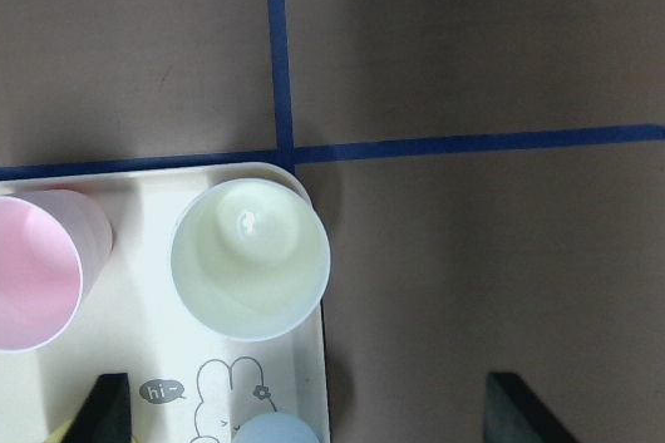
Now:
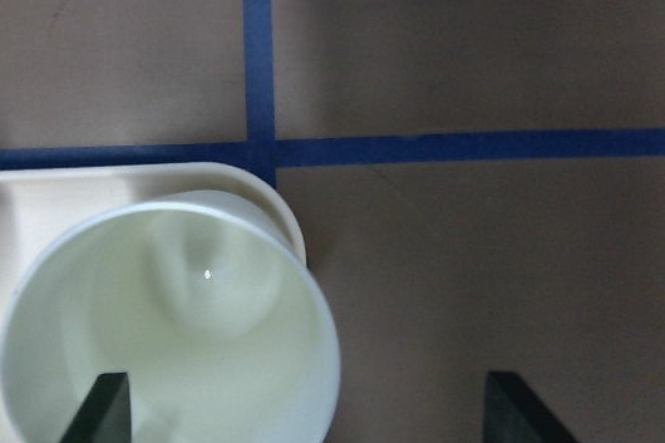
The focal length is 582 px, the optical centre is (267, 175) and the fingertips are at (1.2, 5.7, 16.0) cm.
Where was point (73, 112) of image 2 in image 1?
[174, 135]
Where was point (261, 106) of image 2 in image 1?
[284, 127]
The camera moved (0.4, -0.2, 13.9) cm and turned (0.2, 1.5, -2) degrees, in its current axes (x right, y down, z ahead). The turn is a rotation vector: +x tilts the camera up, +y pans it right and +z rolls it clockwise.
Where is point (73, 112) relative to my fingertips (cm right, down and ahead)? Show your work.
In image 1: (174, 135)
Lens distortion: small
With the camera's turn undone = (174, 135) rotated by (-0.2, -1.5, 2) degrees = (160, 133)
Shift in x = 160 − 73 = 87 px
Pixels from centre = 160 − 267 = -107 px
Depth = (focal length × move right − pixels from centre × move ahead) / shift = (582 × 0.4 − (-107) × 13.9) / 87 = (232.8 − (-1487.3)) / 87 = 1720.1 / 87 = 19.8 cm
Right of the camera = (x − centre x) × depth / focal length = (73 − 267) × 19.8 / 582 = -6.6 cm
Down from the camera = (y − centre y) × depth / focal length = (112 − 175) × 19.8 / 582 = -2.1 cm
Offset = (right, down, depth) − fingertips = (-6.6, -2.1, 19.8) − (1.2, 5.7, 16.0) = (-7.8, -7.8, 3.8) cm
Between the fingers? no
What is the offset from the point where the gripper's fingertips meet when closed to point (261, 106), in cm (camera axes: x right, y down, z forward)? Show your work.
In image 1: (284, 127)
Lens distortion: small, but there's too little parallax to triangulate reliably
Depth by eye ≈ 20.1 cm
Right of the camera = (x − centre x) × depth / focal length = (261 − 267) × 20.1 / 582 = -0.2 cm
Down from the camera = (y − centre y) × depth / focal length = (106 − 175) × 20.1 / 582 = -2.4 cm
Offset = (right, down, depth) − fingertips = (-0.2, -2.4, 20.1) − (1.2, 5.7, 16.0) = (-1.4, -8.1, 4.1) cm
Between the fingers? no
